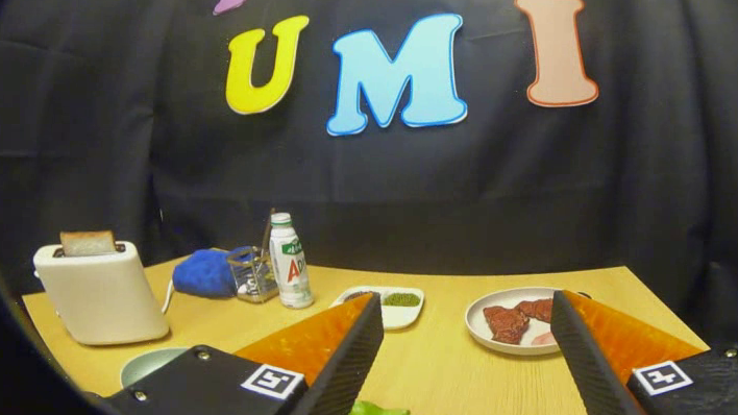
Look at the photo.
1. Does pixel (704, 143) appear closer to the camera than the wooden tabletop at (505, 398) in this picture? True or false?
false
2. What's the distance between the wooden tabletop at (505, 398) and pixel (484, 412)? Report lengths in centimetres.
3.3 centimetres
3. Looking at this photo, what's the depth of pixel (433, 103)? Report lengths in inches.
27.9 inches
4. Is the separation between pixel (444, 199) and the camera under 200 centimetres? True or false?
true
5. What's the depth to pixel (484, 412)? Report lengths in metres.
0.277 metres
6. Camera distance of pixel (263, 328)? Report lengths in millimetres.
522 millimetres
